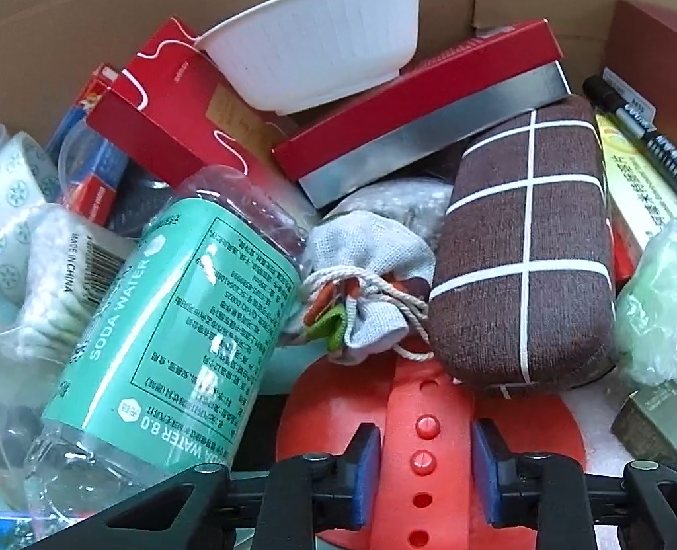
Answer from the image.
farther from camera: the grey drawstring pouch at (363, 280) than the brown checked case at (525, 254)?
yes

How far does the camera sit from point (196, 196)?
0.152m or so.

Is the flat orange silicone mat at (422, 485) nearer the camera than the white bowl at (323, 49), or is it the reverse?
It's the flat orange silicone mat.

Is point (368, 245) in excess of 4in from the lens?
yes

